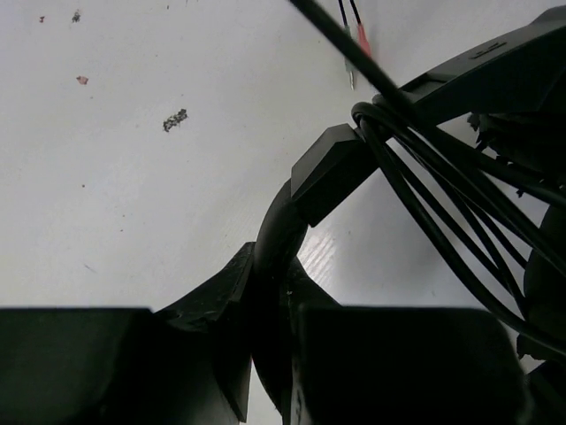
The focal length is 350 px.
From the camera's viewpoint, the closer of the spot at pixel (504, 92) and the spot at pixel (223, 77) is the spot at pixel (504, 92).
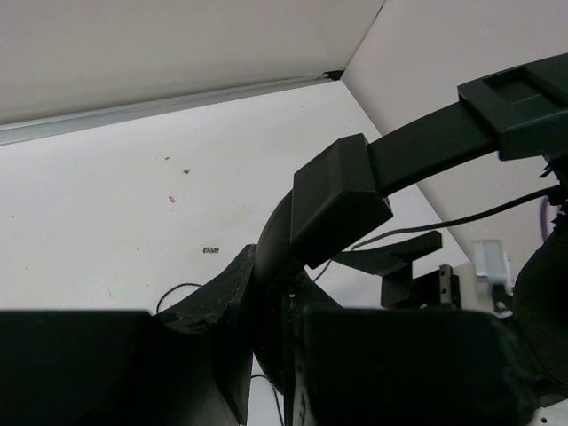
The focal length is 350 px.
From the camera's viewpoint, the closer of the spot at pixel (122, 122) and the spot at pixel (76, 225) is the spot at pixel (76, 225).
